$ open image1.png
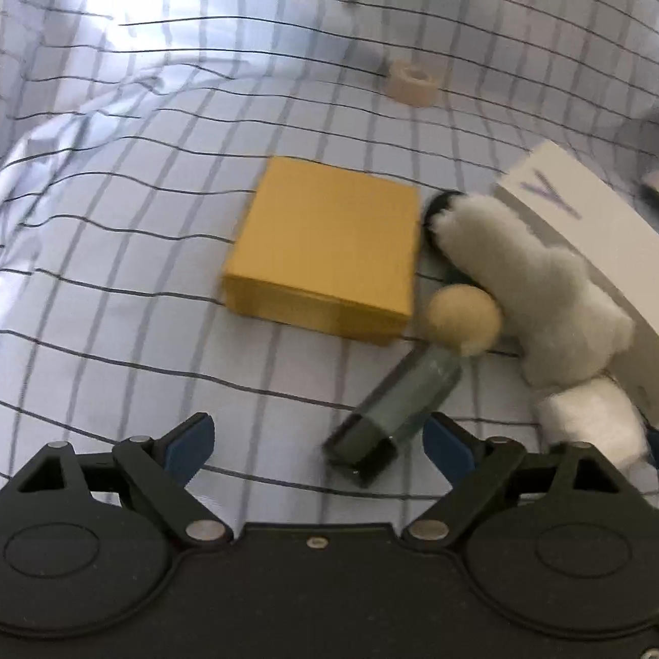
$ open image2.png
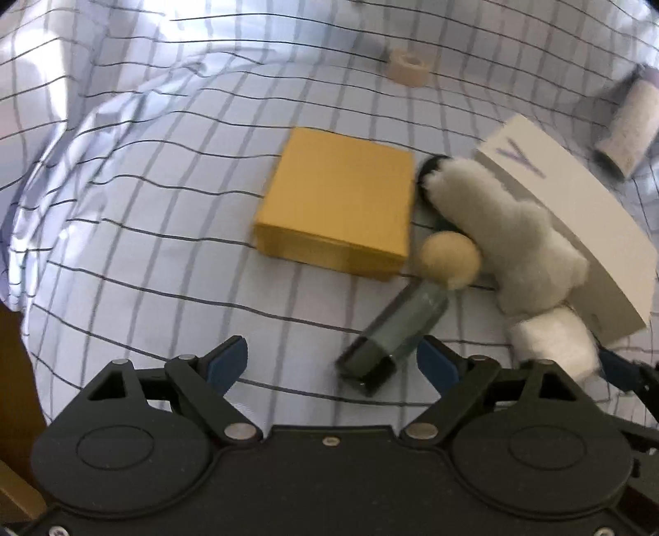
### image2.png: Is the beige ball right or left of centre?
right

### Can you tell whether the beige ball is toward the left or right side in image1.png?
right

